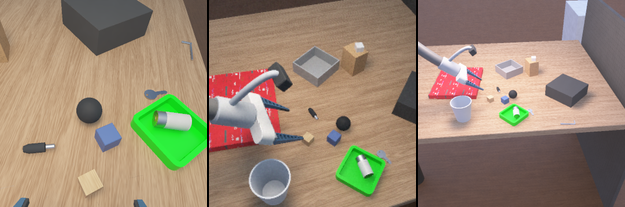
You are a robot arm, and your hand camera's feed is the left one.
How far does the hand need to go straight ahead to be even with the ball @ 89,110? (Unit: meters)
0.125 meters
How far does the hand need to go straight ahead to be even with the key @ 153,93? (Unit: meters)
0.202 meters
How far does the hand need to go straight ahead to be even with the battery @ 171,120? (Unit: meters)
0.133 meters
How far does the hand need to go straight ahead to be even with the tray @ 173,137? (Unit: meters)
0.136 meters
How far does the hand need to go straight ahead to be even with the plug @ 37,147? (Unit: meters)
0.098 meters
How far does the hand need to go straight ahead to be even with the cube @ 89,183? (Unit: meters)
0.059 meters
